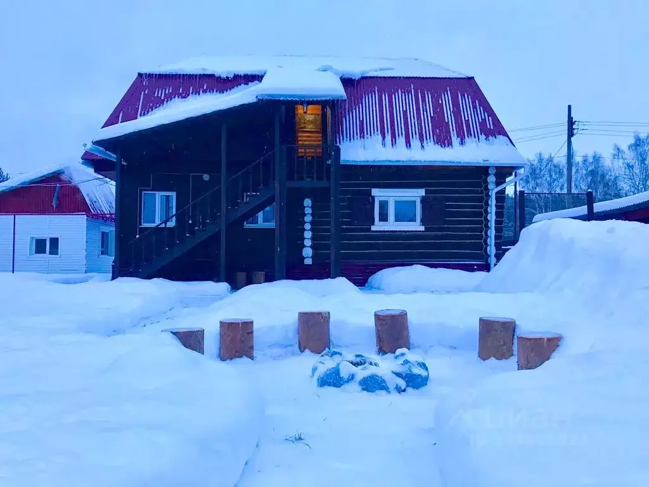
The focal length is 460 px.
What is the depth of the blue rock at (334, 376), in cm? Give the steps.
Edge pixels: (317, 384), (355, 368)
Physical span ≈ 39.9 cm
Apparent span = √((355 − 317)² + (384 − 368)²) = 41 px
Depth = focal length × physical span / apparent span = 460 × 39.9 / 41 = 447.7 cm
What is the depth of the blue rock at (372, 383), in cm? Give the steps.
Edge pixels: (358, 383), (387, 384)
Physical span ≈ 27.6 cm
Apparent span = √((387 − 358)² + (384 − 383)²) = 29 px
Depth = focal length × physical span / apparent span = 460 × 27.6 / 29 = 437.8 cm
